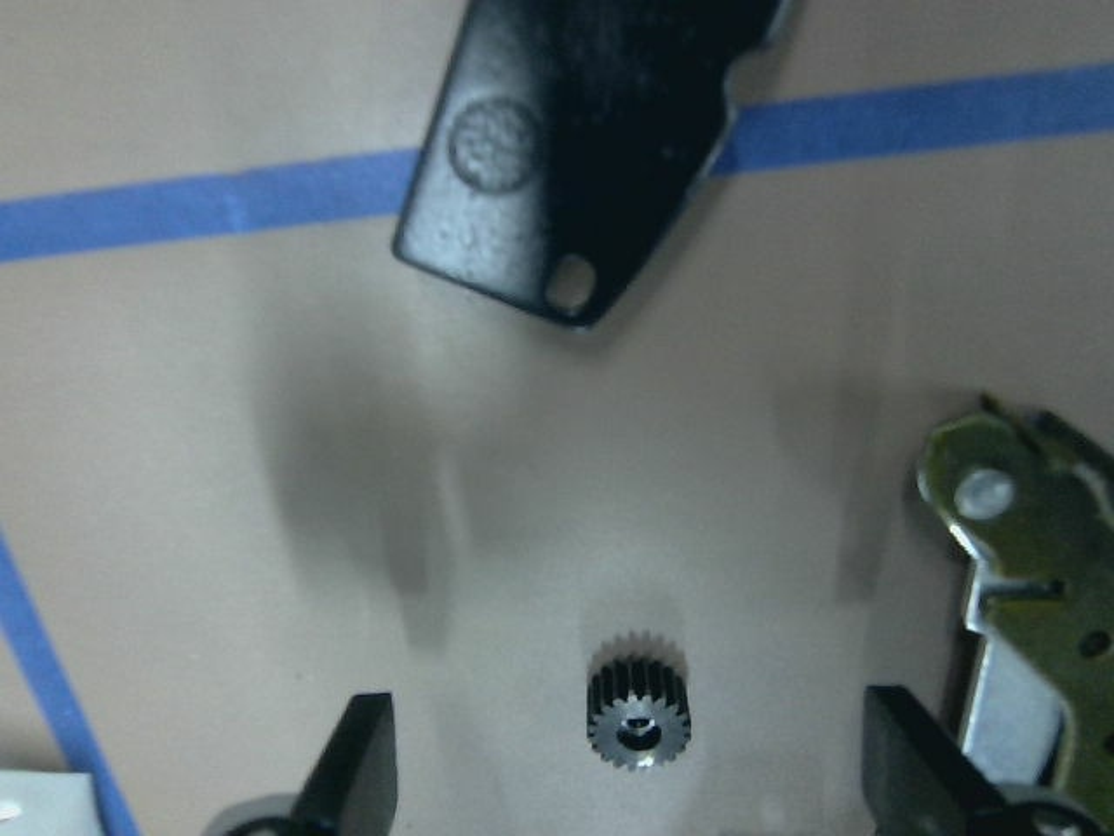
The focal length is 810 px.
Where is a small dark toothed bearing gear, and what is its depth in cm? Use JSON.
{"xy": [639, 727], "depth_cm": 16.9}
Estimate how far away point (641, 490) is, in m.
0.156
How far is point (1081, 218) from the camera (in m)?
0.133
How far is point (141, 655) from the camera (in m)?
0.175
